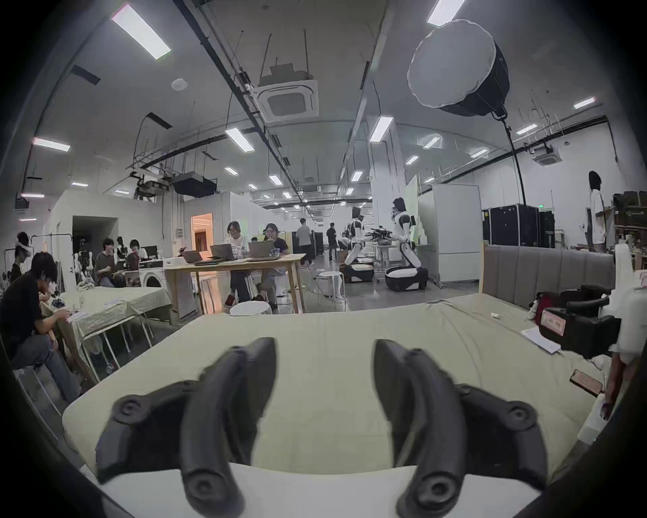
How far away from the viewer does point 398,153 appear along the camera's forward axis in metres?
5.51

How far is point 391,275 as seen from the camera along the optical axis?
3.04m

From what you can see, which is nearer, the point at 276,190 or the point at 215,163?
the point at 215,163

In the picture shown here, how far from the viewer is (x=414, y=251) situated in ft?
10.37

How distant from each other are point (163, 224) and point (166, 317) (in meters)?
6.38

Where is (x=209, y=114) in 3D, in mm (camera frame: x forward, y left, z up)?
(3616, 3115, 3954)

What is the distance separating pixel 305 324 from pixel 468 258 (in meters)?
3.29

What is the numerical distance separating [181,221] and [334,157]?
6.83 m

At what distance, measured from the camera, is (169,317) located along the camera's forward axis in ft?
5.10

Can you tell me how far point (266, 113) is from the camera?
266.8 centimetres

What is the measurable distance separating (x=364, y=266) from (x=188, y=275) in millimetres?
3217

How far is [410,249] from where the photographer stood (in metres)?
3.02

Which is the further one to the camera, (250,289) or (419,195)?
(419,195)

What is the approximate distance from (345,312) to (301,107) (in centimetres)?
335.5

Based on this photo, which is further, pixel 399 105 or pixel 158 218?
pixel 158 218

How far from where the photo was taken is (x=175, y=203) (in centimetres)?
583.3

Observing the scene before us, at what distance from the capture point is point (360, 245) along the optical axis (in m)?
3.90

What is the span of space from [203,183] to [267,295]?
18.121ft

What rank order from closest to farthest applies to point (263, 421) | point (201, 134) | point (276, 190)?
point (263, 421)
point (201, 134)
point (276, 190)

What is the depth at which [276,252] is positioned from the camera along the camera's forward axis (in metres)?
2.16

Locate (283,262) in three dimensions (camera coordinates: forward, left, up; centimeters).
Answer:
(185.7, 40.2, -2.5)

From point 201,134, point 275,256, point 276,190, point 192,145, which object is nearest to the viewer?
point 275,256

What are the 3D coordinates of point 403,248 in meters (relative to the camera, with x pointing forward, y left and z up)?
(3.035, -1.328, 0.194)
